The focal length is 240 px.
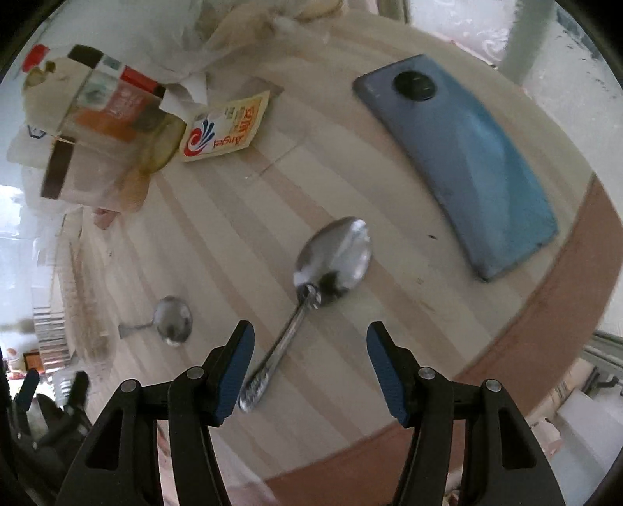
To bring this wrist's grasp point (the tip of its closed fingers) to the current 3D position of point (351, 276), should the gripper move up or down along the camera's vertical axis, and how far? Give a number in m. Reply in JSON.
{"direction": "up", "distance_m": 0.030}

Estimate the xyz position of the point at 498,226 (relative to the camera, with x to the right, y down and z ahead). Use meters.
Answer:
(0.098, -0.020, 0.094)

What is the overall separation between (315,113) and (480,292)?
0.148 metres

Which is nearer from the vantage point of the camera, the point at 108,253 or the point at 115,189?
the point at 115,189

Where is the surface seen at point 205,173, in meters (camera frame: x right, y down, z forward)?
(-0.081, -0.072, 0.166)

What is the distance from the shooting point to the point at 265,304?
14.4 centimetres

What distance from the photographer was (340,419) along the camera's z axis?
0.124m

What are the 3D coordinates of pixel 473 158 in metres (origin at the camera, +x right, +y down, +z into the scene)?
(0.088, -0.057, 0.097)

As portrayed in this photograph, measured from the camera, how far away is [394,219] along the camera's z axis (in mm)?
120

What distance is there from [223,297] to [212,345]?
3.9 centimetres

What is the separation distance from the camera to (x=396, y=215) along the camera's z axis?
11.9 centimetres

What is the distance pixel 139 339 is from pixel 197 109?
0.759 feet

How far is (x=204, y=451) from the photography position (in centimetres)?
4.2

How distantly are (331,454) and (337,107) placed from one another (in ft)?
0.760

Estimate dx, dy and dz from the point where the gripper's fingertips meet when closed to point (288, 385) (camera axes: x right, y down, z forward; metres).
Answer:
(-0.014, 0.040, 0.008)

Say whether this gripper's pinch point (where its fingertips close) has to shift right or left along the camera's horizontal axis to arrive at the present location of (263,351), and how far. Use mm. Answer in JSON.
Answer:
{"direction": "left", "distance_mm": 30}

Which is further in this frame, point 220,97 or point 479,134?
point 220,97

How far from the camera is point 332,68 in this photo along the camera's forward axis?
0.437 feet

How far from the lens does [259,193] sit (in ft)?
0.487

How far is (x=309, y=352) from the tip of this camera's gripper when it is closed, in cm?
1.5

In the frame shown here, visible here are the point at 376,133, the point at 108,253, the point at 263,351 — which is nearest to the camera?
the point at 376,133

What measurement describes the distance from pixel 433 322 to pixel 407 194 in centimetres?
6.9

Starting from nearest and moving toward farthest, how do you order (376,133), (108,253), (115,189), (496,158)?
(496,158) < (376,133) < (115,189) < (108,253)

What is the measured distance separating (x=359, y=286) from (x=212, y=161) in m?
0.143

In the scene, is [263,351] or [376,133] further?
[263,351]

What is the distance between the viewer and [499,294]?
98 mm

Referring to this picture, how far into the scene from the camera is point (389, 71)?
0.371ft
